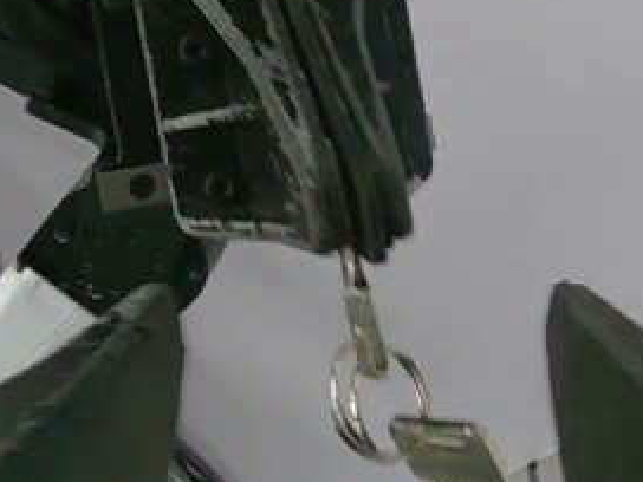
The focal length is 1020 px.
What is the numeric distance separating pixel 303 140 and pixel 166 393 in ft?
0.196

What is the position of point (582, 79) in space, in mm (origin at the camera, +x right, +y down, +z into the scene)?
(177, -110, 679)

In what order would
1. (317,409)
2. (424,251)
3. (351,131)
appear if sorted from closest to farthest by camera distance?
(351,131) < (424,251) < (317,409)

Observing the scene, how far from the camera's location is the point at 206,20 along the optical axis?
18.9 centimetres

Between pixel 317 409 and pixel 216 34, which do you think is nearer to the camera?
pixel 216 34

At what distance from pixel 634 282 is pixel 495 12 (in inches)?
9.44

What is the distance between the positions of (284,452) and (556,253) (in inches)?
11.49

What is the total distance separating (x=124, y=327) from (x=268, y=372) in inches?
27.96

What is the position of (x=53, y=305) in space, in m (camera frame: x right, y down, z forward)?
(-0.094, 0.022, 0.367)

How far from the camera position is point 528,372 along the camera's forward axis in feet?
2.668

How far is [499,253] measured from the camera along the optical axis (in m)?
0.757

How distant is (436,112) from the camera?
702 millimetres

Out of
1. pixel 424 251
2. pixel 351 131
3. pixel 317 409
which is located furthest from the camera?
pixel 317 409

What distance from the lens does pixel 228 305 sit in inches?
31.56

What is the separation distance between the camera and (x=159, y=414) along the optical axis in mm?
133

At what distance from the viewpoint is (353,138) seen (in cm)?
17.5

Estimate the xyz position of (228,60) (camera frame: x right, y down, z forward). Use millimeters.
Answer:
(-17, -33, 186)

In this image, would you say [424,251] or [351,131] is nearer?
[351,131]

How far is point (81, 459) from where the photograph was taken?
9.8cm

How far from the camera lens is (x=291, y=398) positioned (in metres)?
0.843

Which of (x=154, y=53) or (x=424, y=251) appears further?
(x=424, y=251)

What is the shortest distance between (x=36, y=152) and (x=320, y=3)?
612 mm

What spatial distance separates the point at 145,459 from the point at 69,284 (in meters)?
0.246
